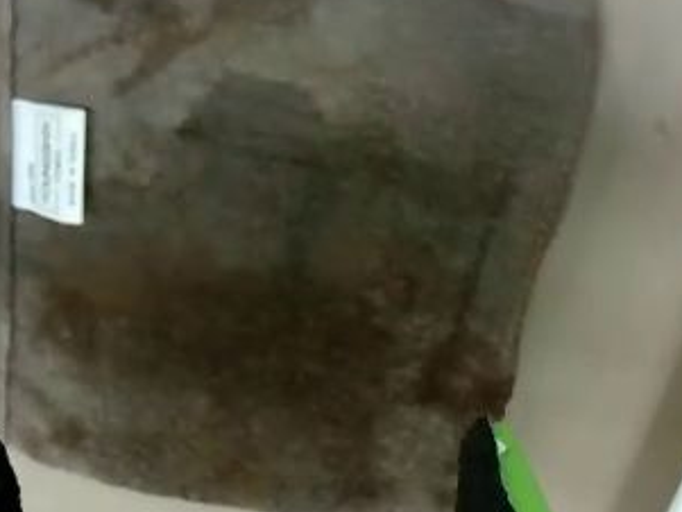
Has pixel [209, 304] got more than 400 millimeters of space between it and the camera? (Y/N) N
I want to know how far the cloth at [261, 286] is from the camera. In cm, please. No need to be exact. 21
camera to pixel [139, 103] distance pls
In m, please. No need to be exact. 0.20
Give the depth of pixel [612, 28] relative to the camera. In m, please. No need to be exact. 0.19
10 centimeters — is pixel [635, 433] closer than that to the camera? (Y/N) N
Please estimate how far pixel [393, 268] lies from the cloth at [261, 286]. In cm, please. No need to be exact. 3
